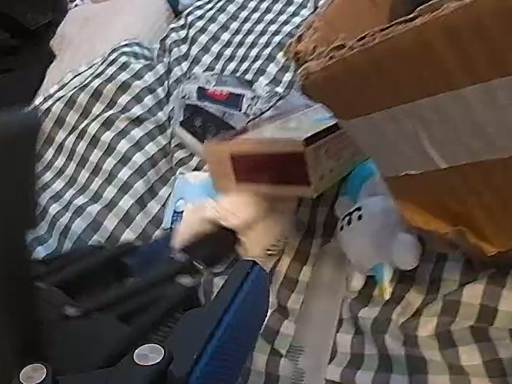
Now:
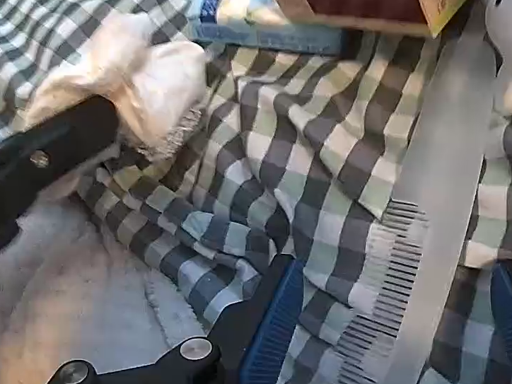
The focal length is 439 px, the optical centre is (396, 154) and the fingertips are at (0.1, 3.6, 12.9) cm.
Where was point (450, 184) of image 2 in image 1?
[321, 334]
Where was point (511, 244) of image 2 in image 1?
[352, 365]
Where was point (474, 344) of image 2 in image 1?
out of view
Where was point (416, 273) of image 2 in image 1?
[303, 383]
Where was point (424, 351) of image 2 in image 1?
out of view
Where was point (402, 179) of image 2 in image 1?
[297, 332]
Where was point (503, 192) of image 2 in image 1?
[349, 337]
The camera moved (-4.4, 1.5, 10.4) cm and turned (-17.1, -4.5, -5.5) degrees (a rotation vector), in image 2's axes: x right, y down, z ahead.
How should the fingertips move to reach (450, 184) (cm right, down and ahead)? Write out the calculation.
Match in image 1: (321, 334)
Lens distortion: too large to triangulate
Estimated depth: about 13.2 cm
Right of the camera = (x - centre x) * depth / focal length = (450 - 396) * 13.2 / 439 = 1.6 cm
Down from the camera = (y - centre y) * depth / focal length = (184 - 154) * 13.2 / 439 = 0.9 cm
Offset = (right, down, depth) - fingertips = (1.6, 0.9, 13.2) - (0.1, 3.6, 12.9) = (1.5, -2.7, 0.3) cm
Between the fingers? no
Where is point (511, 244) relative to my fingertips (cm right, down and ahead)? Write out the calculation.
Match in image 1: (352, 365)
Lens distortion: too large to triangulate
Estimated depth: about 11.7 cm
Right of the camera: about 3.2 cm
Down from the camera: about 2.5 cm
Offset = (right, down, depth) - fingertips = (3.2, 2.5, 11.7) - (0.1, 3.6, 12.9) = (3.1, -1.1, -1.2) cm
Between the fingers? maybe
